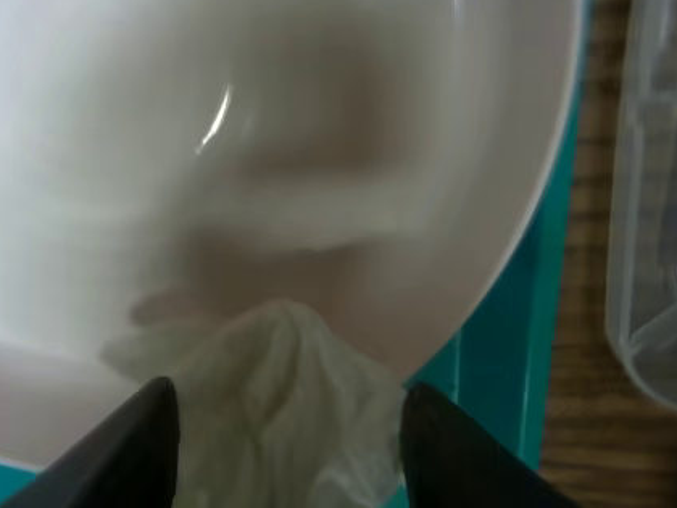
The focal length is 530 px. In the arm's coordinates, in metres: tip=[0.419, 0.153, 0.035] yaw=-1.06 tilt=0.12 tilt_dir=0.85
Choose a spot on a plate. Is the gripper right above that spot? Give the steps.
Plate: pixel (129, 128)
Where the gripper would land: (288, 393)
Offset right in the image: about -0.038 m
Offset up in the image: about 0.045 m
Image right, in the arm's axes = (cos(yaw), sin(yaw)) = (cos(-1.06), sin(-1.06)) = (0.489, -0.872)
Image up, in the arm's axes = (-sin(yaw), cos(yaw)) = (0.872, 0.489)
Move = offset right * image right + offset up * image up = -0.038 * (0.489, -0.872) + 0.045 * (0.872, 0.489) = (0.021, 0.055) m
New position = tip + move = (0.419, 0.153) + (0.021, 0.055) = (0.440, 0.208) m
Length of the move = sqrt(0.021^2 + 0.055^2) = 0.059 m
Lined up (within 0.02 m)? 0.059 >= 0.02, so no
